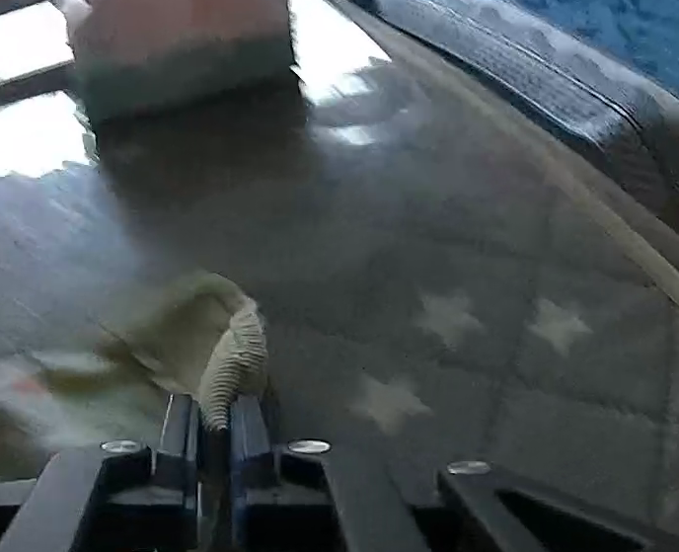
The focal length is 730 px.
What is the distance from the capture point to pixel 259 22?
1.126 ft

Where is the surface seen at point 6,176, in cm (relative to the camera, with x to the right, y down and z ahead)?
(-16.1, -4.8, 32.7)

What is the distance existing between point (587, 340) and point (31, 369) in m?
0.177

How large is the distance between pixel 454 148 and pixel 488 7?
0.999 meters

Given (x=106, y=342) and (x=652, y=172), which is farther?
(x=652, y=172)

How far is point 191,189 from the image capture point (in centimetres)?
30.1

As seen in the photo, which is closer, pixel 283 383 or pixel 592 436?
pixel 592 436

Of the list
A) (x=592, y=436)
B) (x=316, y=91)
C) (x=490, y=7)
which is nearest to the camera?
(x=592, y=436)

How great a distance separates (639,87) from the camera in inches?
37.80

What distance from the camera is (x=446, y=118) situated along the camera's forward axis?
1.077 feet

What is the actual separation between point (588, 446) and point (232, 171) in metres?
0.189

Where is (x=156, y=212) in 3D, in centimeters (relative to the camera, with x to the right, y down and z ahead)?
(-7.4, -2.6, 29.1)

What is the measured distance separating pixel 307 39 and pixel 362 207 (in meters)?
0.174

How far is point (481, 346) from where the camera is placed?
0.221 meters

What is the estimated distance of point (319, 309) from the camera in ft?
0.783

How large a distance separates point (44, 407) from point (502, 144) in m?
0.210

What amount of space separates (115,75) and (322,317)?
0.181m

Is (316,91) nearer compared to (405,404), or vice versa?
(405,404)

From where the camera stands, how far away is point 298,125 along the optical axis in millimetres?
334

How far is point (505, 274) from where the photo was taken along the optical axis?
0.801 ft

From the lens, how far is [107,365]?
220 millimetres

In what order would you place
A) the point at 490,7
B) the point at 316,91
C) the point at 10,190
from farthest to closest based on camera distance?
the point at 490,7 > the point at 316,91 > the point at 10,190

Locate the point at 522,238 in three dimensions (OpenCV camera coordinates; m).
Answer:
(0.066, -0.013, 0.257)
